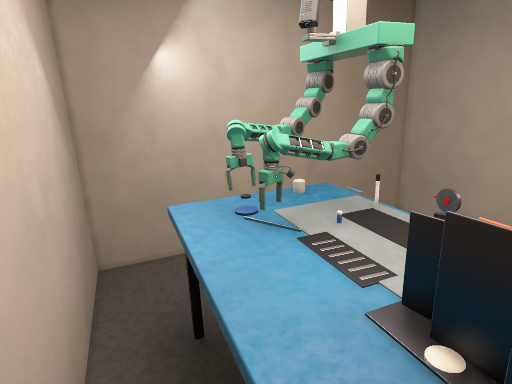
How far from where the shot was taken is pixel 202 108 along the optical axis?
2.491m

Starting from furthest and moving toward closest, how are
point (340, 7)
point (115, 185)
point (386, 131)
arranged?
point (386, 131) > point (115, 185) > point (340, 7)

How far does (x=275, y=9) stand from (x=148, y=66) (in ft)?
3.550

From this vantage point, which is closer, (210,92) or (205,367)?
(205,367)

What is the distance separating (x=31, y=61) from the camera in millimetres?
1399

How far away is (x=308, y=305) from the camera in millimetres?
809

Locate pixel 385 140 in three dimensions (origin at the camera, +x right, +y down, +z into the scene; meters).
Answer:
(1.300, -0.517, 3.255)

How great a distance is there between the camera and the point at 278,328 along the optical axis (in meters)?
0.732

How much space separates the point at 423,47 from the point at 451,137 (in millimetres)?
882

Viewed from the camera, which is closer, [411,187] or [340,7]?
[340,7]

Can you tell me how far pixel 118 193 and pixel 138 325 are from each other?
99.5cm

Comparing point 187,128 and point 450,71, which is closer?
point 187,128

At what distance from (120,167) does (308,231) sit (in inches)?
65.91

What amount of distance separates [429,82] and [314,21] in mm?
2152

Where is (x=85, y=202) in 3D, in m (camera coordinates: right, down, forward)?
(-1.228, 0.076, 2.335)

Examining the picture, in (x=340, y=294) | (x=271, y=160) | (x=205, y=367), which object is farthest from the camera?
(x=205, y=367)

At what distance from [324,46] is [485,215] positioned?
215.8 centimetres

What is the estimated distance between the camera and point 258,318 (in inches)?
30.24

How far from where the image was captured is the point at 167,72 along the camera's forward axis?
2335mm

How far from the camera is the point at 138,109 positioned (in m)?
2.321

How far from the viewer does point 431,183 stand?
3118 mm

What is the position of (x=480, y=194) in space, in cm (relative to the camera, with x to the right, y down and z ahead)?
(186.6, 2.1, 269.6)

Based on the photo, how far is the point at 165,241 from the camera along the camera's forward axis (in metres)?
2.633
